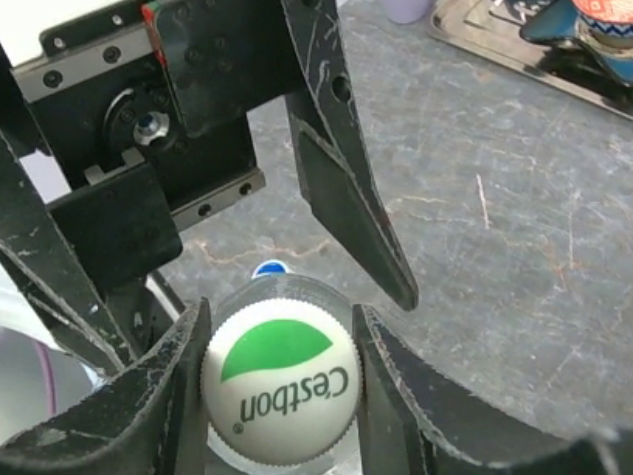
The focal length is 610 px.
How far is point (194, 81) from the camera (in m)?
0.207
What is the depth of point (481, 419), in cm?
7.9
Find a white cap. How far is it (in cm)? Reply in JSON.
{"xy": [281, 382], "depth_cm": 11.7}
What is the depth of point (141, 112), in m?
0.219
